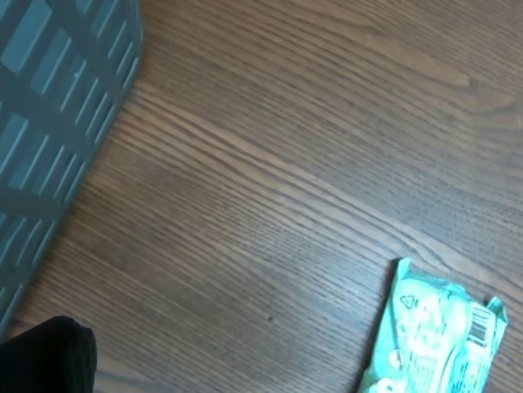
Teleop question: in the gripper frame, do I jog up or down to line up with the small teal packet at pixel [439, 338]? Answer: down
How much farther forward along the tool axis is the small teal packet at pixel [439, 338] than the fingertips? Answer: 14.8 cm
